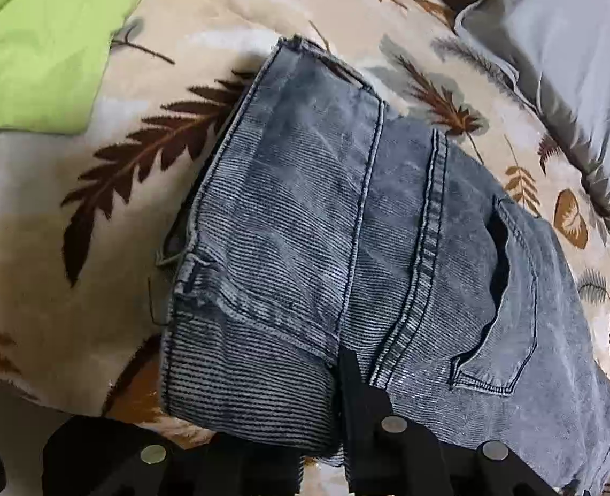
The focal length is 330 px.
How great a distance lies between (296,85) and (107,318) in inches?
5.71

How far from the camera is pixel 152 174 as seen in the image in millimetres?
141

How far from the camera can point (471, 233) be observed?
6.78 inches

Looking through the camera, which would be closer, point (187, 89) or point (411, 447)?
point (411, 447)

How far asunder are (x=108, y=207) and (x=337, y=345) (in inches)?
4.51

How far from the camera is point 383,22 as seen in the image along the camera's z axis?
0.279 meters

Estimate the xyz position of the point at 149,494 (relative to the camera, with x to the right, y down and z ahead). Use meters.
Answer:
(-0.034, 0.051, 0.049)

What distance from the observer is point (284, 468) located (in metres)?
0.068

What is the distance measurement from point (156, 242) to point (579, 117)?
614mm

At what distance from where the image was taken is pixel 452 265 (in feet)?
0.514

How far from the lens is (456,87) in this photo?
0.307 metres

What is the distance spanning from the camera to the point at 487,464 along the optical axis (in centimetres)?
5.6

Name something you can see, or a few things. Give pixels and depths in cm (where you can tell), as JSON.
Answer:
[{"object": "pants", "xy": [339, 248], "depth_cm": 13.3}, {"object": "back pocket", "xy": [504, 312], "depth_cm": 17.9}, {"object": "cream blanket", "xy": [45, 194], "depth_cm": 11.5}, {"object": "lime green cover", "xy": [18, 23]}, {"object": "grey pillow", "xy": [579, 76]}]

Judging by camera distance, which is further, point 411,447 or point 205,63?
point 205,63

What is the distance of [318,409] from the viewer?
89 mm

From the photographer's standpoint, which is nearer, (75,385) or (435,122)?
(75,385)

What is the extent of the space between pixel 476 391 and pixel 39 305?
24.0 centimetres

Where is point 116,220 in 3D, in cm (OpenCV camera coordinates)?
(-8.4, -1.4, 12.9)
